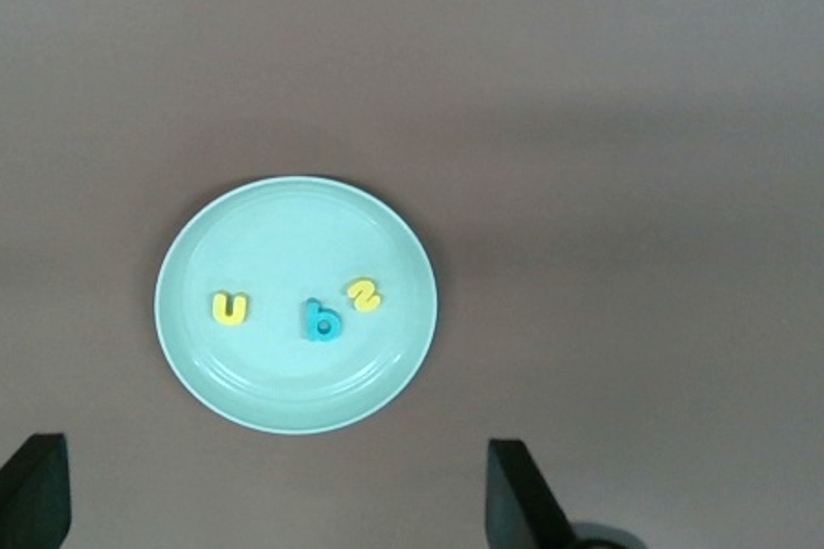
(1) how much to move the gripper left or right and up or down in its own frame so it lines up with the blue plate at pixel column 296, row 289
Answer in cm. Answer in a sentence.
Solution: The in-plane displacement from the gripper axis to the blue plate at pixel column 296, row 289 amounts to 1.1 centimeters left and 4.9 centimeters down.
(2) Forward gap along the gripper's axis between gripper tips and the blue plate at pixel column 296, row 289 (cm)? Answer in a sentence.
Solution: For the fingertips to be even with the blue plate at pixel column 296, row 289, the arm must advance 34.9 centimeters.
